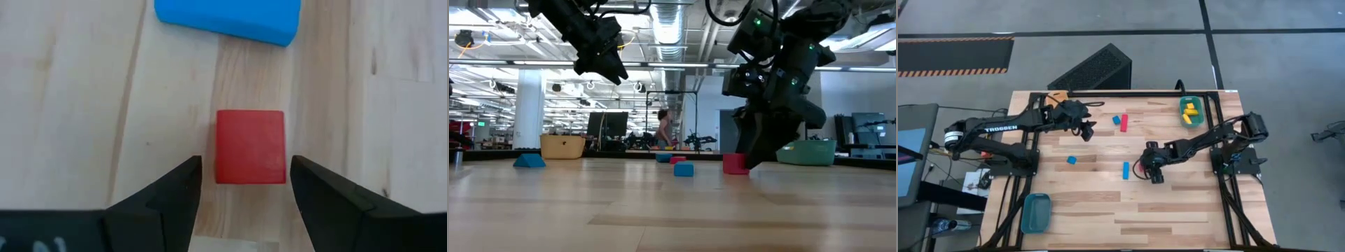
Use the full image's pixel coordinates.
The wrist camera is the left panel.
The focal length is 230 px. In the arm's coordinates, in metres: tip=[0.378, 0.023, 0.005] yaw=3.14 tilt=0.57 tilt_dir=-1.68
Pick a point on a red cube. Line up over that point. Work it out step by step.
Red cube: at (251, 146)
Going straight down, the gripper lands at: (248, 166)
Gap right in the picture ≈ -0.001 m
Gap up in the picture ≈ 0.008 m
Picture right, in the arm's axes = (cos(yaw), sin(yaw)) = (cos(3.14), sin(3.14)) = (-1.000, 0.002)
Picture up, in the arm's axes = (-sin(yaw), cos(yaw)) = (-0.002, -1.000)
Move = gap right × picture right + gap up × picture up = -0.001 × (-1.000, 0.002) + 0.008 × (-0.002, -1.000) = (0.001, -0.008) m
Target = tip + move = (0.378, 0.023) + (0.001, -0.008) = (0.379, 0.015) m
Length of the move = √(0.001² + (-0.008)²) = 0.008 m
Lined up before moving (within 0.02 m)? 0.008 < 0.02, so yes
